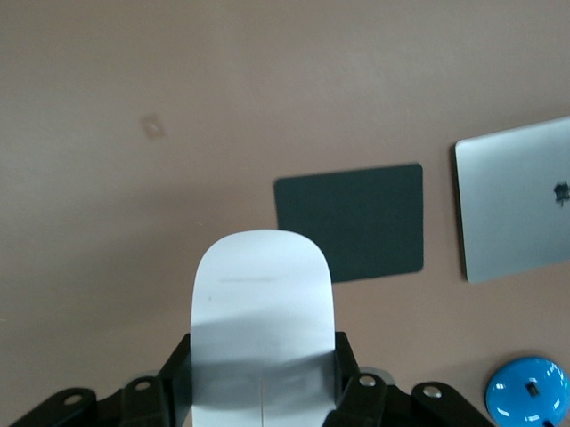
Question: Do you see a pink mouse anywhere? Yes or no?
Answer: No

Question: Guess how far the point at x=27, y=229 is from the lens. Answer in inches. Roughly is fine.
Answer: 18

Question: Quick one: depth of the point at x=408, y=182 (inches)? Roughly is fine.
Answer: 19

